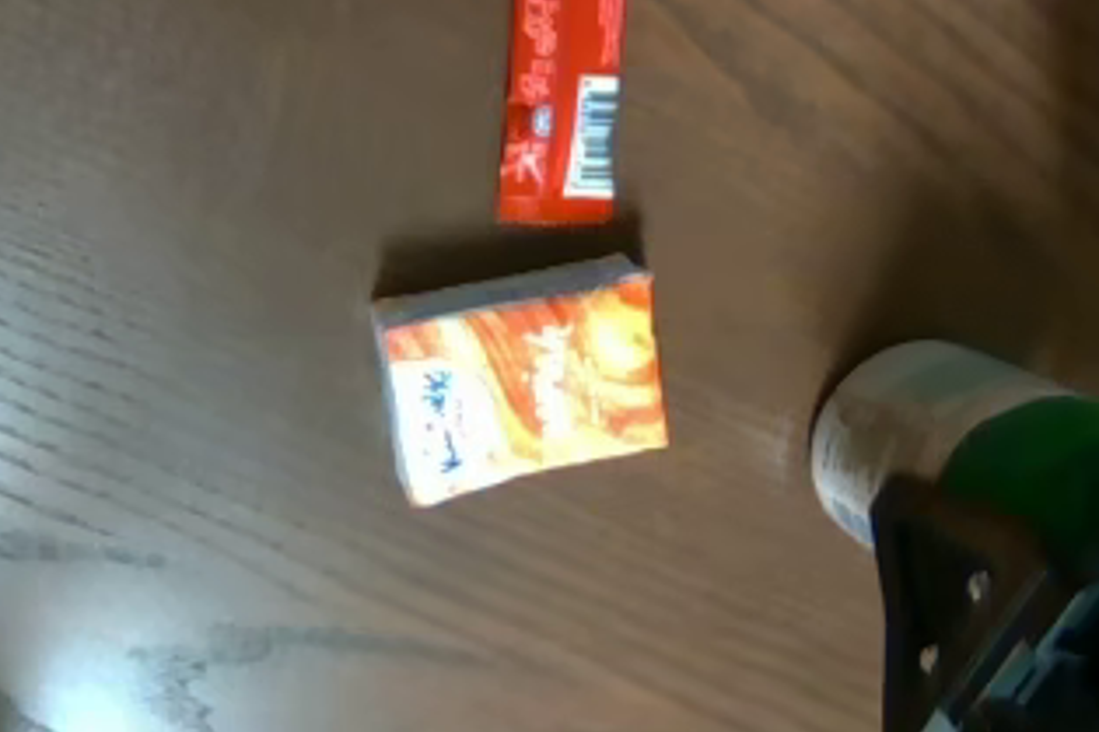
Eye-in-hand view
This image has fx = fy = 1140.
3 centimetres wide hole, the small orange box located at (519, 358) pass or not
Write 1 for yes and 0 for no.
0
Give the 3D distance separating the red stick pack located at (540, 75) and the bottle located at (939, 415). [centimeters]
14.3
Checking: how far is the small orange box located at (519, 358) from my camera right now? [centimeters]
29.5
